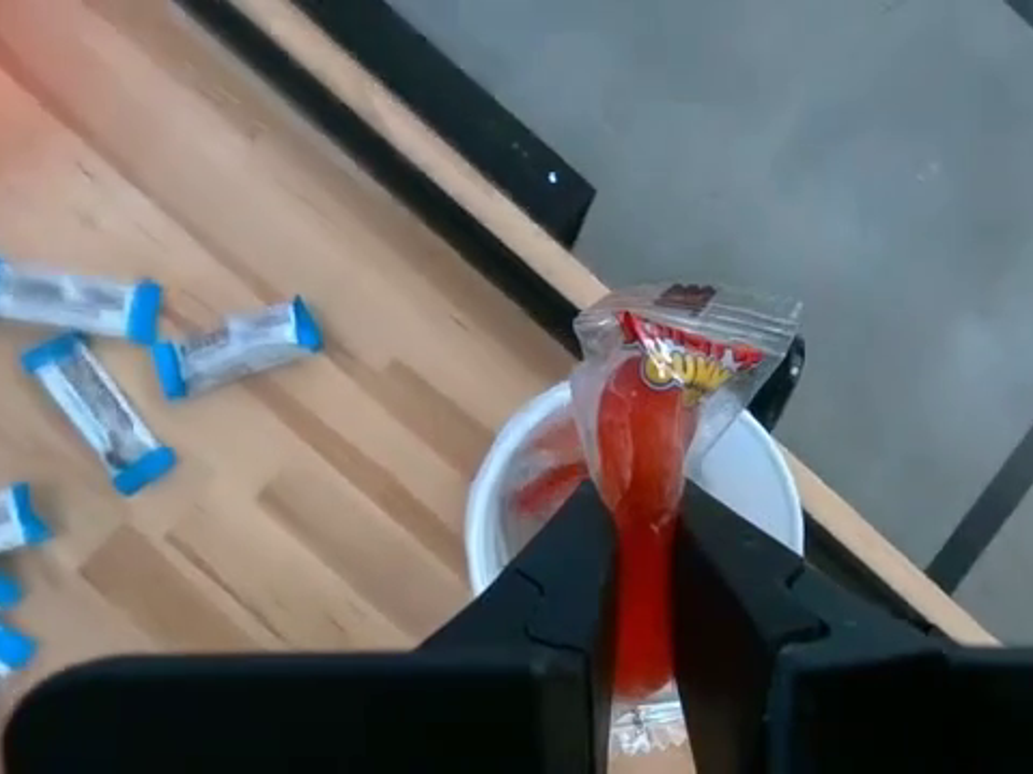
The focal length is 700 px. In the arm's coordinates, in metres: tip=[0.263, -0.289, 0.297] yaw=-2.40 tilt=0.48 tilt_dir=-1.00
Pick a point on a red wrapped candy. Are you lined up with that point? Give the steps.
Red wrapped candy: at (653, 441)
Going straight down, the gripper lands at: (553, 476)
Error right in the image ≈ -0.002 m
Error up in the image ≈ 0.010 m
Image right, in the arm's axes = (cos(yaw), sin(yaw)) = (cos(-2.40), sin(-2.40)) = (-0.737, -0.675)
Image up, in the arm's axes = (-sin(yaw), cos(yaw)) = (0.675, -0.737)
Move = error right × image right + error up × image up = -0.002 × (-0.737, -0.675) + 0.010 × (0.675, -0.737) = (0.008, -0.006) m
Target = tip + move = (0.263, -0.289) + (0.008, -0.006) = (0.271, -0.295) m
Distance to move = √(0.008² + (-0.006)²) = 0.010 m
Lined up (within 0.02 m)? 0.010 < 0.02, so yes
